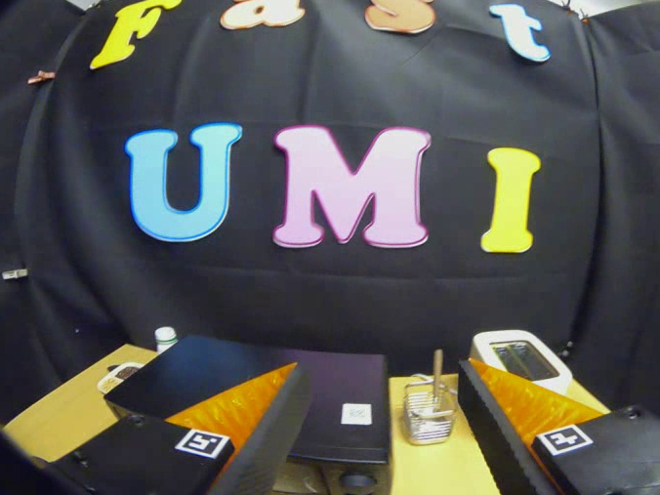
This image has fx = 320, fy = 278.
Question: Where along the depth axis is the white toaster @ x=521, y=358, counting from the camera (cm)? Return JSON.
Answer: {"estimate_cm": 40.1}

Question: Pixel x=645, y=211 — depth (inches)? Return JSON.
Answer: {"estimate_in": 22.1}

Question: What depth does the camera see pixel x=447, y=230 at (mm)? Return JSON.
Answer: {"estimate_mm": 788}

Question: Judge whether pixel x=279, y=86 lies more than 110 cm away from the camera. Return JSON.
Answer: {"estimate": false}

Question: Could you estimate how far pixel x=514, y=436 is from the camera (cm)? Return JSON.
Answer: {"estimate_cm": 6.8}

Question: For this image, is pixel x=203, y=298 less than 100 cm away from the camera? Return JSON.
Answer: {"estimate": true}

